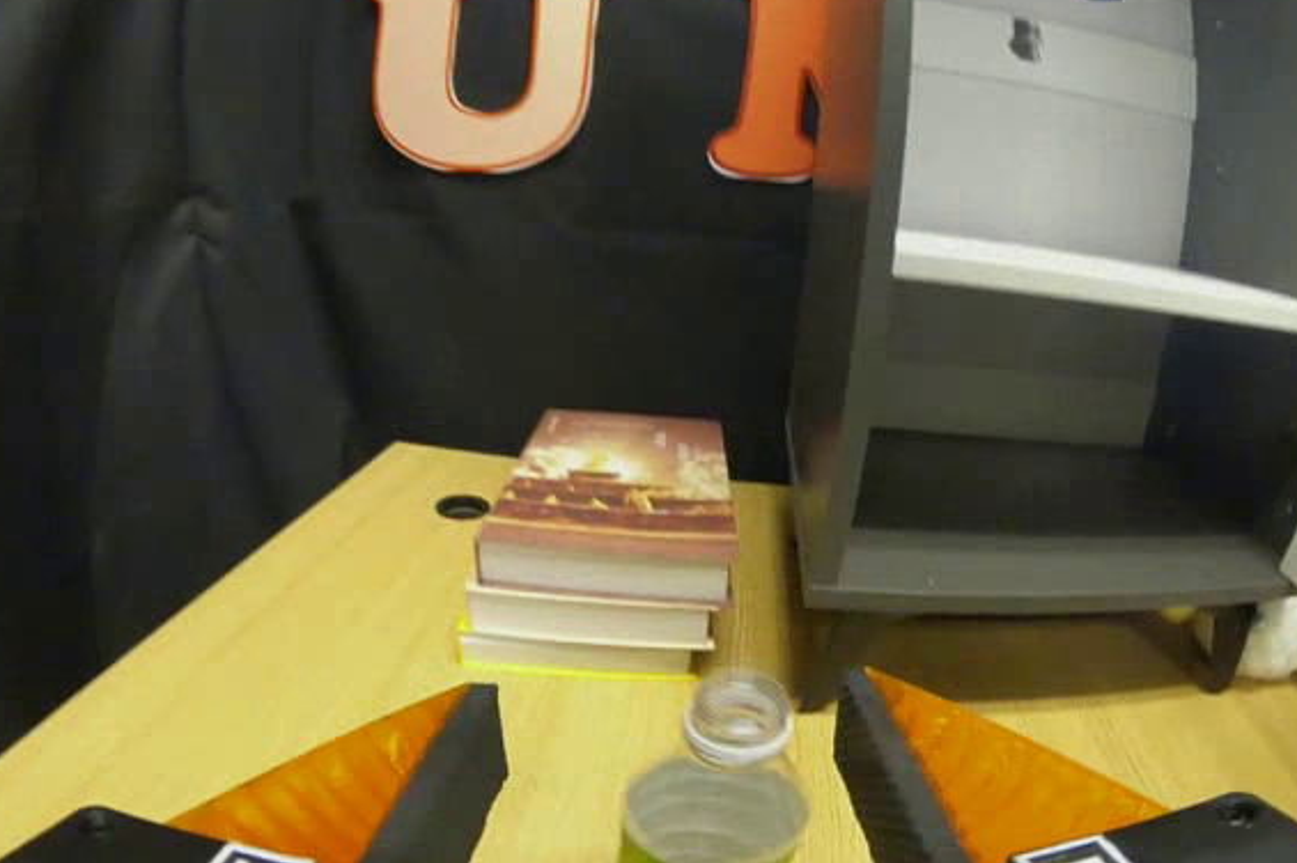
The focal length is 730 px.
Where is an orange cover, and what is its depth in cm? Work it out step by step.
Location: (620, 473)
Edge pixels: (509, 477), (731, 494)
Apparent size = sqrt((731 - 509)^2 + (494 - 477)^2) = 223 px
True size: about 17.7 cm
Depth = focal length * true size / apparent size = 730 * 17.7 / 223 = 57.9 cm
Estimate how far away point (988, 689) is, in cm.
47.4
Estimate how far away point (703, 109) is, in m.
0.80
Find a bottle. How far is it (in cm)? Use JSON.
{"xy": [712, 802], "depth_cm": 20.5}
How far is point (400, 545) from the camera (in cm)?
67.1
